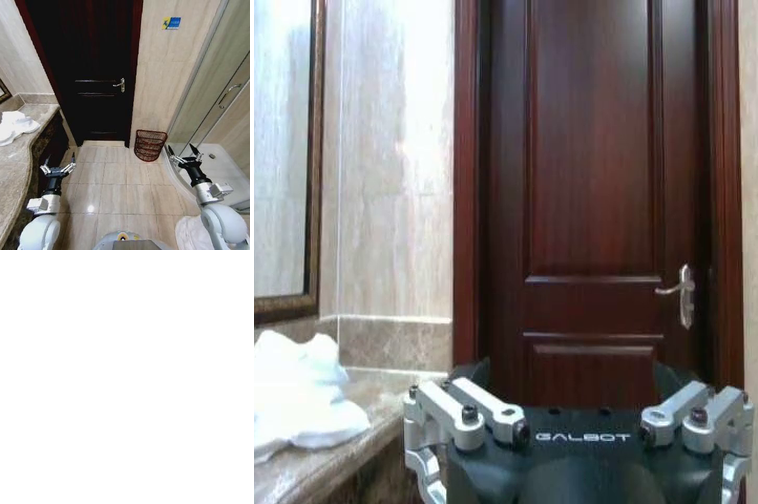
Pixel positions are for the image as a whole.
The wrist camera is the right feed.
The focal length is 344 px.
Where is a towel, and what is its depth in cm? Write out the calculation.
Pixel: (277, 405)
Edges: (260, 335), (290, 445)
Size in pixels = √((290 − 260)² + (445 − 335)²) = 114 px
Physical size ≈ 20.3 cm
Depth = focal length × physical size ÷ size in pixels = 344 × 20.3 ÷ 114 = 61.3 cm
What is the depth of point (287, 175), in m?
1.104
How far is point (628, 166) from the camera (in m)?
1.079
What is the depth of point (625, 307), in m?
1.065
